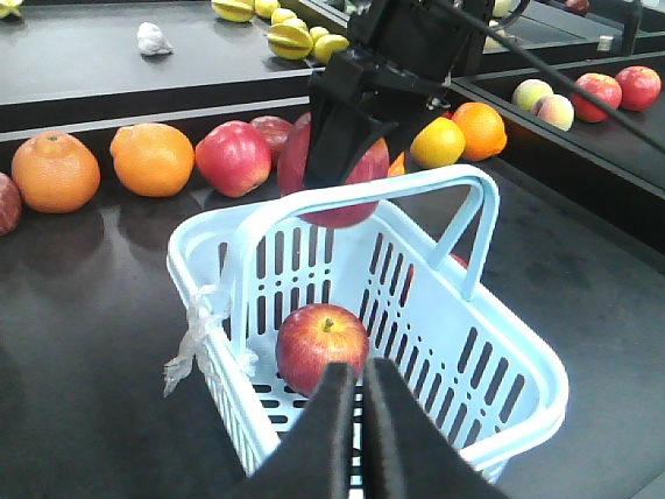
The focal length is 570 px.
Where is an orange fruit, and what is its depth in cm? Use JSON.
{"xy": [55, 171], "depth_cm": 63.8}
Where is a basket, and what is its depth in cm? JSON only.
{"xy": [397, 282], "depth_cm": 48.6}
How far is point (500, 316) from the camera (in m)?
0.39
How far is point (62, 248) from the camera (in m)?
0.63
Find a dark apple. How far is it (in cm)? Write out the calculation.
Location: (319, 335)
Opposite edges: (277, 362), (364, 328)
Span in the image = sqrt((364 - 277)^2 + (362 - 328)^2) = 93 px
True span ≈ 7.8 cm
Depth = focal length * true span / span in the image = 570 * 7.8 / 93 = 47.8 cm
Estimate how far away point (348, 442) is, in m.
0.09
